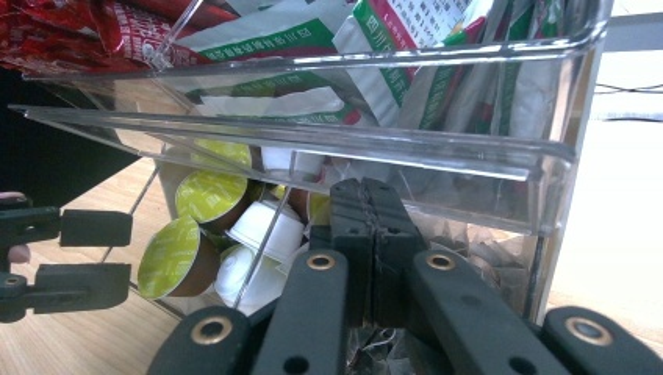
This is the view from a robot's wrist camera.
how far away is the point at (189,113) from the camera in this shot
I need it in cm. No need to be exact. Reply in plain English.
The estimated depth of the point at (189,113) from the camera is 14 centimetres.
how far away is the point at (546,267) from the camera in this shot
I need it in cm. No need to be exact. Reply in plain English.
The estimated depth of the point at (546,267) from the camera is 11 centimetres.
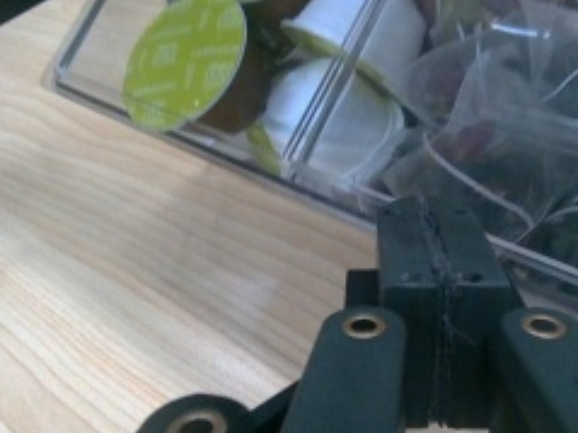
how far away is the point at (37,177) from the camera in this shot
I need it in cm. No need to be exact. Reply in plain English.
The estimated depth of the point at (37,177) from the camera is 33 centimetres.
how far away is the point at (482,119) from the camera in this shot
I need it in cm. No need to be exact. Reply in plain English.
The estimated depth of the point at (482,119) from the camera is 14 centimetres.
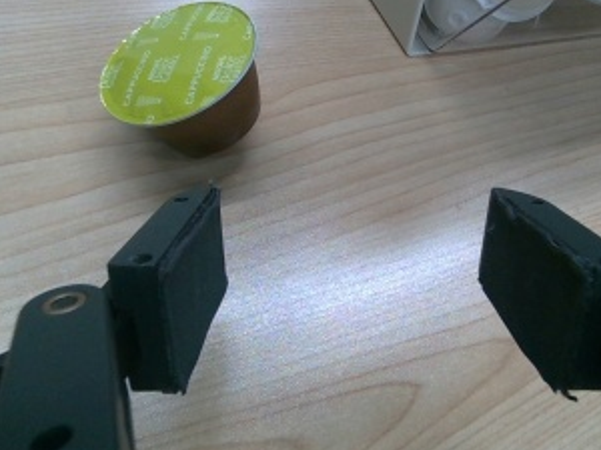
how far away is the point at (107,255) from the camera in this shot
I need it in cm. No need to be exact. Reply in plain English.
The estimated depth of the point at (107,255) from the camera is 14 centimetres.
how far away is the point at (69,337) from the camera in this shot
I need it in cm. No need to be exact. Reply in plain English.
The estimated depth of the point at (69,337) from the camera is 7 centimetres.
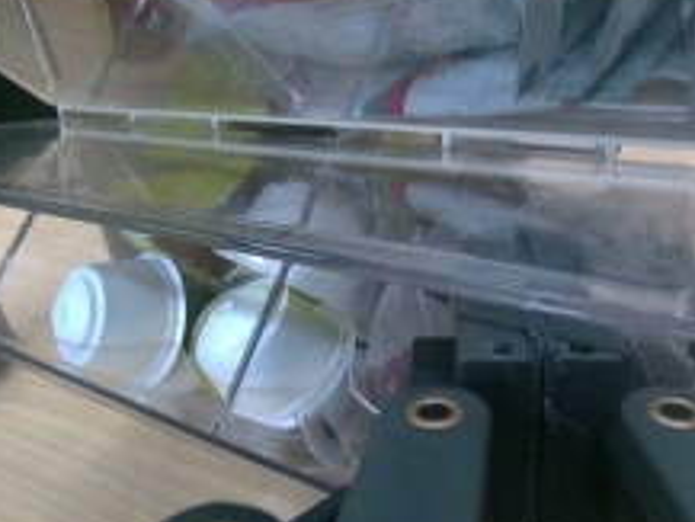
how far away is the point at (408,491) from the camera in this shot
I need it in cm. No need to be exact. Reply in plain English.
The estimated depth of the point at (408,491) from the camera is 6 centimetres.
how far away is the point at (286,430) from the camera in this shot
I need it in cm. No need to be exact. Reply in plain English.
The estimated depth of the point at (286,430) from the camera is 21 centimetres.
